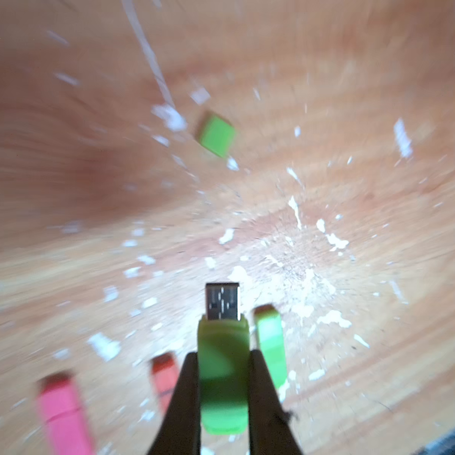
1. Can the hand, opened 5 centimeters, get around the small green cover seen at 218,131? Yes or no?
Yes
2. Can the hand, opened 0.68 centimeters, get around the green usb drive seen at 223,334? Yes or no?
No
